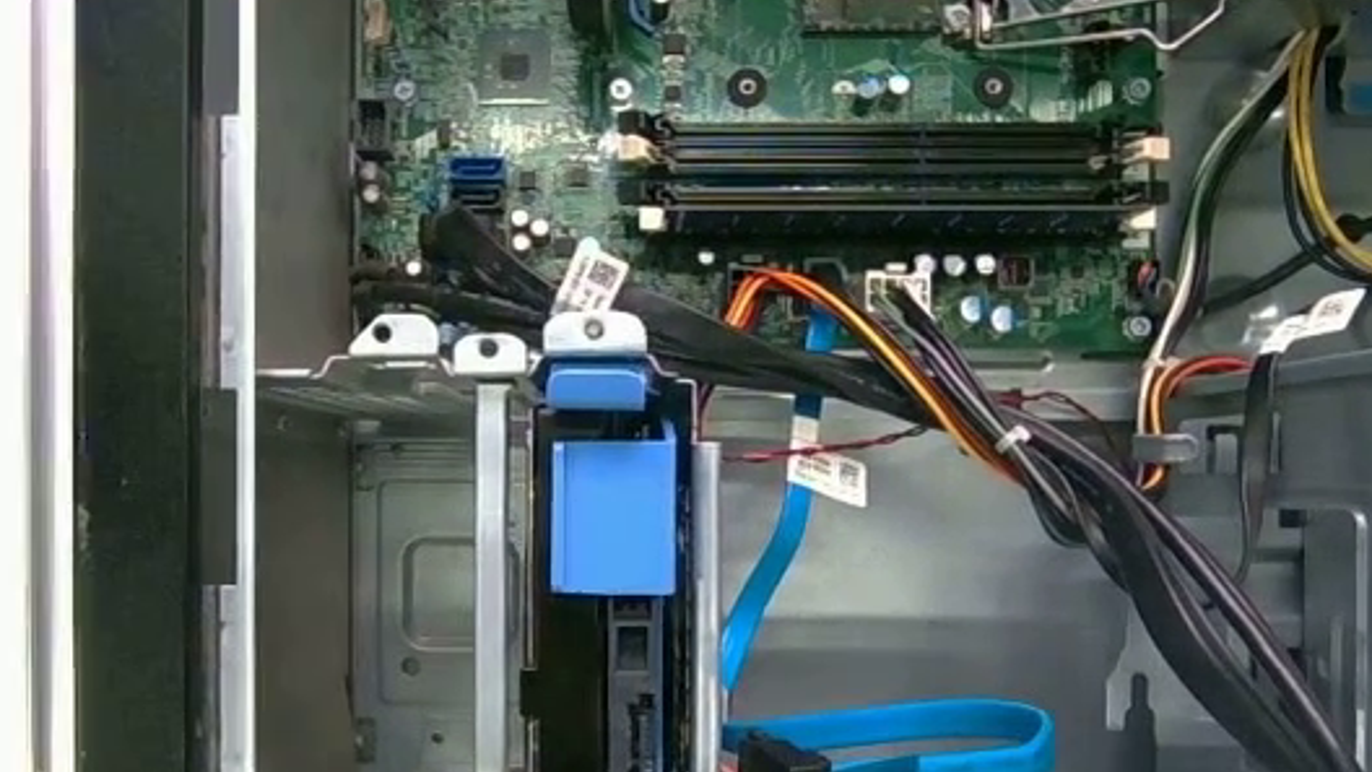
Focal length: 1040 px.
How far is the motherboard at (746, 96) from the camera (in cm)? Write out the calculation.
True size: about 24.4 cm
Edge pixels: (362, 96), (1160, 96)
Size in the image = 1160 - 362 = 798 px
Distance = focal length * true size / size in the image = 1040 * 24.4 / 798 = 31.8 cm
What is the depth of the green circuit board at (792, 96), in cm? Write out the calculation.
True size: about 24.3 cm
Edge pixels: (365, 96), (1160, 96)
Size in the image = 1160 - 365 = 795 px
Distance = focal length * true size / size in the image = 1040 * 24.3 / 795 = 31.8 cm
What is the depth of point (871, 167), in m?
0.305
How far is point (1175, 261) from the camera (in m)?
0.317
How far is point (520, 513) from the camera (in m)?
0.182
